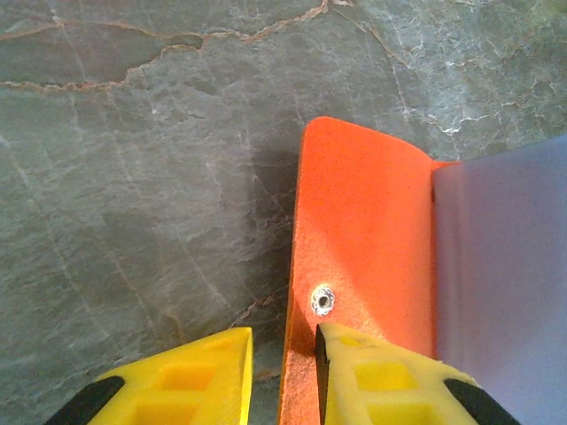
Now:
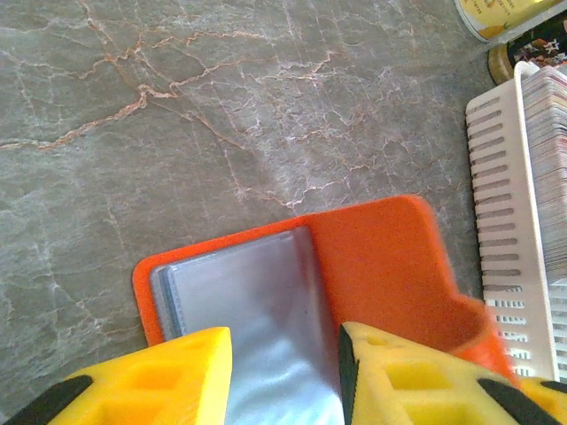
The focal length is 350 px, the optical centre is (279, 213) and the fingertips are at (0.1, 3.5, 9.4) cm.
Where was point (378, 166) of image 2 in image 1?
[528, 105]
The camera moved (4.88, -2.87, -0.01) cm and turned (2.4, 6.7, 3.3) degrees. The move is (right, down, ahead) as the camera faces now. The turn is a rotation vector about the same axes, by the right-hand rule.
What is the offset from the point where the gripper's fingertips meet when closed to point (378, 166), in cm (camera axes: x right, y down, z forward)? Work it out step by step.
Match in image 1: (528, 105)
Lens distortion: small
Corrected for the turn = (528, 105) rotated by (-2.4, -6.7, -3.3) degrees = (463, 116)
Shift in x = 463 − 378 = 85 px
Pixels from centre = 463 − 279 = 184 px
Depth = (focal length × move right − pixels from centre × move ahead) / shift = (350 × 4.88 − 184 × (-0.01)) / 85 = (1708 − (-1.84)) / 85 = 1709.84 / 85 = 20.1 cm
Right of the camera = (x − centre x) × depth / focal length = (378 − 279) × 20.1 / 350 = 5.7 cm
Down from the camera = (y − centre y) × depth / focal length = (166 − 213) × 20.1 / 350 = -2.7 cm
Offset = (right, down, depth) − fingertips = (5.7, -2.7, 20.1) − (0.1, 3.5, 9.4) = (5.6, -6.2, 10.7) cm
If I closed now, would that point be between the fingertips? no
